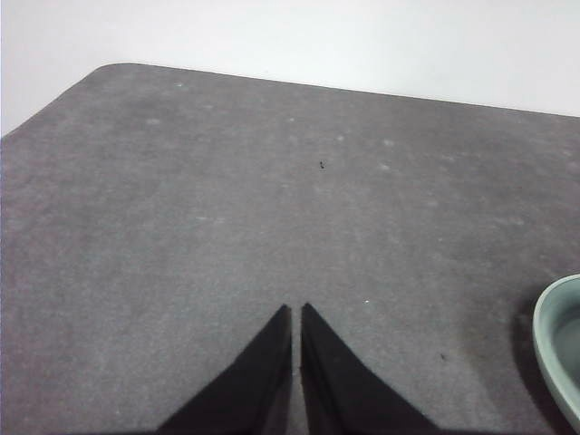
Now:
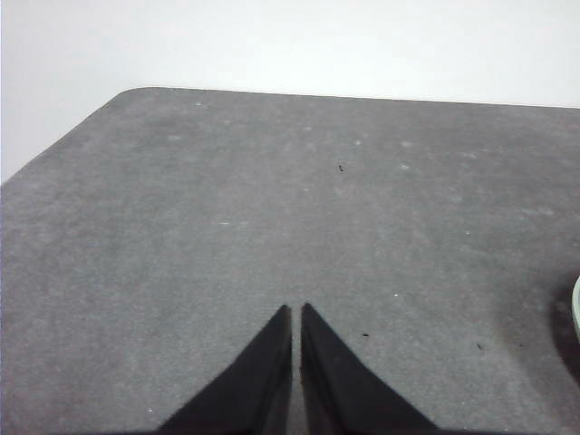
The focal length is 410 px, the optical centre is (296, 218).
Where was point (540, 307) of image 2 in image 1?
[503, 319]
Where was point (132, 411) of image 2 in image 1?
[99, 413]
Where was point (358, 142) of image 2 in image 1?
[340, 138]
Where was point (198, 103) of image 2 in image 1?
[180, 84]
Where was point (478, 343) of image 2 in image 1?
[441, 354]
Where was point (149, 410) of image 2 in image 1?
[117, 412]
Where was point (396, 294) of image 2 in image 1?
[367, 301]
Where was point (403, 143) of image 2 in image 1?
[385, 141]
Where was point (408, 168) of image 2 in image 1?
[388, 168]
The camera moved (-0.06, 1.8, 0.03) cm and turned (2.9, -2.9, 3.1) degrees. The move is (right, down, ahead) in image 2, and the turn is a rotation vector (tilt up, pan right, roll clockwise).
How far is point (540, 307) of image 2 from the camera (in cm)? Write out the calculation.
Match in image 1: (503, 319)
Lens distortion: small
With the camera's turn undone = (503, 319) rotated by (-2.9, 2.9, -3.1) degrees = (539, 332)
Parallax in y = 332 - 307 = 25 px
Pixels from centre = 332 - 218 = 114 px
Depth = (focal length * move down - pixels from centre * move ahead) / parallax = (410 * 1.8 - 114 * 0.03) / 25 = (738 - 3.42) / 25 = 734.58 / 25 = 29.4 cm
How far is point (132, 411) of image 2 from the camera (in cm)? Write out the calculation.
Match in image 1: (99, 413)
Lens distortion: small
With the camera's turn undone = (99, 413) rotated by (-2.9, 2.9, -3.1) degrees = (131, 444)
Parallax in y = 444 - 411 = 33 px
Pixels from centre = 444 - 218 = 226 px
Depth = (focal length * move down - pixels from centre * move ahead) / parallax = (410 * 1.8 - 226 * 0.03) / 33 = (738 - 6.78) / 33 = 731.22 / 33 = 22.2 cm
